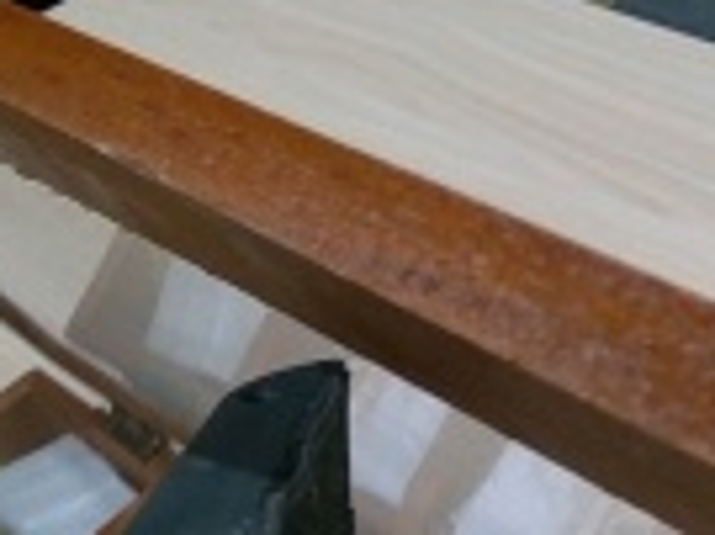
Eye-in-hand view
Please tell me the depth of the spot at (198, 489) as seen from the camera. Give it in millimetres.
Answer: roughly 78 mm
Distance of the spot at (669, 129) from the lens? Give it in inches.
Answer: roughly 18.6 in
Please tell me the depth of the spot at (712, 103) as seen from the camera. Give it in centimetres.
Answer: roughly 48.2 cm
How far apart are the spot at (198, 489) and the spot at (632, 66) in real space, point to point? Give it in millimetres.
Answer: roughly 464 mm
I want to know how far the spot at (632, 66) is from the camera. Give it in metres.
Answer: roughly 0.510 m
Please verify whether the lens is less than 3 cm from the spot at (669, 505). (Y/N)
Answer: N
